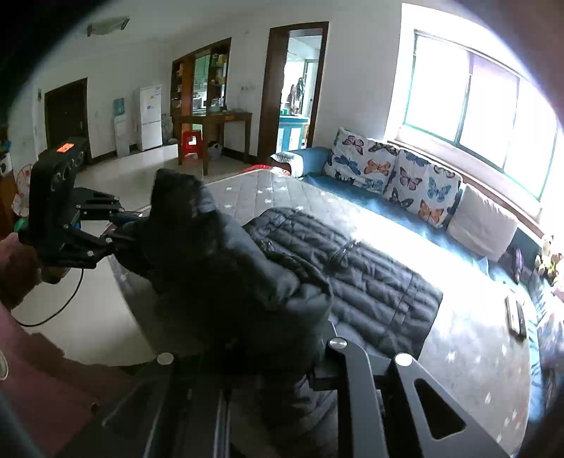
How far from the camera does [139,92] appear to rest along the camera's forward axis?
241.7cm

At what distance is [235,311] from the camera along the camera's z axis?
0.256 feet

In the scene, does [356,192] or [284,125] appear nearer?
[356,192]

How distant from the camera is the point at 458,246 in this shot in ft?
4.098

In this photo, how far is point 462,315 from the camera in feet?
1.051

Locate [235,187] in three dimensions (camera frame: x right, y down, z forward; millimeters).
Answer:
(-169, -188, 712)

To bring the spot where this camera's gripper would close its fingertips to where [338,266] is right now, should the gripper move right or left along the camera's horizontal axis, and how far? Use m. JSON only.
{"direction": "right", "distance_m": 0.098}

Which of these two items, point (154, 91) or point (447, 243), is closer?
point (447, 243)

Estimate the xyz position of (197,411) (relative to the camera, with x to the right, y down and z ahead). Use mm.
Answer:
(-24, 46, 42)

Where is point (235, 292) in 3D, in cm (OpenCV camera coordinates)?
(-1.8, 1.9, 7.9)

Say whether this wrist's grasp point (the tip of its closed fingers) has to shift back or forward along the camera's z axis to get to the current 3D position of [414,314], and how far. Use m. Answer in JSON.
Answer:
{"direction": "forward", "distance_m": 0.167}

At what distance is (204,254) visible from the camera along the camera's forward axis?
0.084m

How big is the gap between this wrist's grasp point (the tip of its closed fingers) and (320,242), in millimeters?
316

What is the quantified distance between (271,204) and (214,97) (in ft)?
9.860

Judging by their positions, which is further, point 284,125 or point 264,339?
point 284,125

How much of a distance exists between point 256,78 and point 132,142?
2.707 m

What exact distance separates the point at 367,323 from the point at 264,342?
264mm

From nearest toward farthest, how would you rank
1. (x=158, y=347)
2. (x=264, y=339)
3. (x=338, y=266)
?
(x=264, y=339) < (x=158, y=347) < (x=338, y=266)

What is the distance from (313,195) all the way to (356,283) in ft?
1.367

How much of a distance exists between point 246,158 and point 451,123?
2.766m

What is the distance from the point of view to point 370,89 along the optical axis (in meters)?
1.480

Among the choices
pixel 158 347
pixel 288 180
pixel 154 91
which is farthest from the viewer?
pixel 154 91

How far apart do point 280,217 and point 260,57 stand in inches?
107.63

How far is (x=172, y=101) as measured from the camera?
10.130ft

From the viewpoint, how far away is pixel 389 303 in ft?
1.046

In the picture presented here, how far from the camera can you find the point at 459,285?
39.9cm

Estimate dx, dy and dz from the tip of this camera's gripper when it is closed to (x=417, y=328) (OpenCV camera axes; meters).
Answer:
(0.207, 0.098, 0.147)
